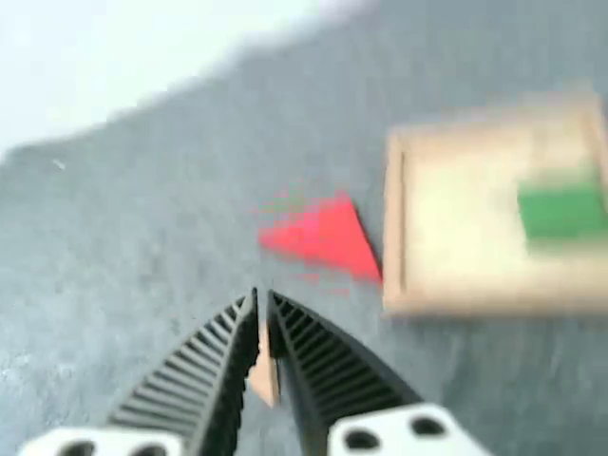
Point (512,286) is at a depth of 20.0 cm.
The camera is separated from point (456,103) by 27.8 cm.
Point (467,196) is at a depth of 23.0 cm.
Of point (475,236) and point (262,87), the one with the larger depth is point (262,87).
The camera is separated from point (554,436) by 17.0 cm.
